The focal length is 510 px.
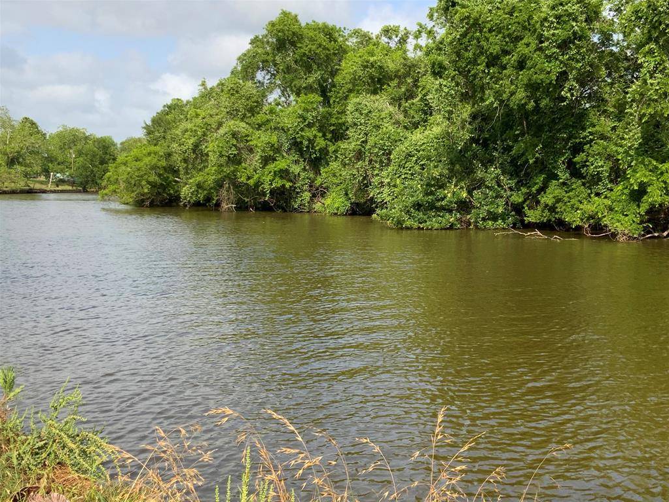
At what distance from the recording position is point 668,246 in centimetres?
2942

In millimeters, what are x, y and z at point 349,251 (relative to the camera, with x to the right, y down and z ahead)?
(839, 35, 29188)

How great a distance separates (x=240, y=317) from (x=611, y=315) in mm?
11582

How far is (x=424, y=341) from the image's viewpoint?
45.9ft

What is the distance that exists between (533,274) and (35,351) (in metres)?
18.6

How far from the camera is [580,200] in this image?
3456cm

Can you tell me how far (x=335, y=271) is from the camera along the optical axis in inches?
930

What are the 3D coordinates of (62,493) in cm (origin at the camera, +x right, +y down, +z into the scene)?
(-316, 282, 595)

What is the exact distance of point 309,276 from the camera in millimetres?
22485

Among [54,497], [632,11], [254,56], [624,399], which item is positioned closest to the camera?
[54,497]

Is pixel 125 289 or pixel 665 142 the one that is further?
pixel 665 142

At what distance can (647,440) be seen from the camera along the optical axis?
8.65m

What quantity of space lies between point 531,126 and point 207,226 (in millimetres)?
26828

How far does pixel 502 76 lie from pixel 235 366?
93.6 ft

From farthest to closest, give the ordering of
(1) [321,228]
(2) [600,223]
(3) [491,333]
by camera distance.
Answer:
(1) [321,228] > (2) [600,223] > (3) [491,333]

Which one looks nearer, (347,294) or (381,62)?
(347,294)

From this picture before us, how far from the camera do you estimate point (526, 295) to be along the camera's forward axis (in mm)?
18501

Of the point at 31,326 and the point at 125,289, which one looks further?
the point at 125,289

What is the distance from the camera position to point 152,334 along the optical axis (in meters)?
14.5

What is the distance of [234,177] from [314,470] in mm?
54650

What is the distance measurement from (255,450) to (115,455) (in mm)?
2452

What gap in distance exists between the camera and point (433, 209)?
134ft

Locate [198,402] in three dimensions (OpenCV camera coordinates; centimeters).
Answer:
(-272, 303, 1022)
